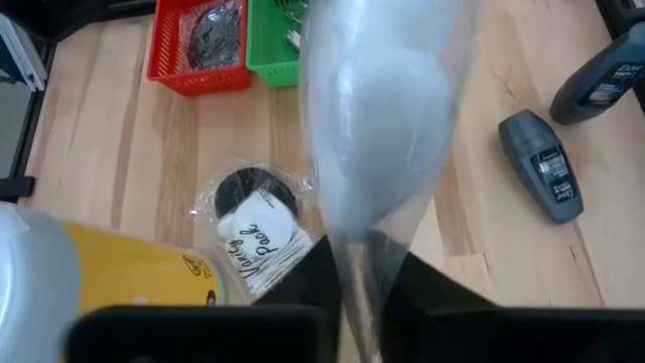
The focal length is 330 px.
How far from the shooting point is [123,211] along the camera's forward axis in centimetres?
38.1

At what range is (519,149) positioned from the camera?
12.19 inches

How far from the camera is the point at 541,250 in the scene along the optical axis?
312mm

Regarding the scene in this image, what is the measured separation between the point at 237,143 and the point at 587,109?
36.2 centimetres

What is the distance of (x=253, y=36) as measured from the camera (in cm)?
37.3

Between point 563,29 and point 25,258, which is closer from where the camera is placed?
point 25,258

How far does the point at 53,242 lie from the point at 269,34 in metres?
0.348

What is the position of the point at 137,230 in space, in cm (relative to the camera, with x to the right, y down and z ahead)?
(-21.0, 5.4, 37.1)

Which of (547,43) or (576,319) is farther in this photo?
(547,43)

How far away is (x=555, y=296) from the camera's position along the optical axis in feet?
0.979

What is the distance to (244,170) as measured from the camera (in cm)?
37.2

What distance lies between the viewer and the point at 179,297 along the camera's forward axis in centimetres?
25.0

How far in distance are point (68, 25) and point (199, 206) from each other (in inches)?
14.63

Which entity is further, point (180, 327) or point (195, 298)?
point (195, 298)

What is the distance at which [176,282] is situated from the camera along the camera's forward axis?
0.251 m

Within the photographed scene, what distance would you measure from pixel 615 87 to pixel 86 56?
0.629 m

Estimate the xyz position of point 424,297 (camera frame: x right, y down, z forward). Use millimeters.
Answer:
(19, 22, 62)

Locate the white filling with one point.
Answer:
(381, 96)
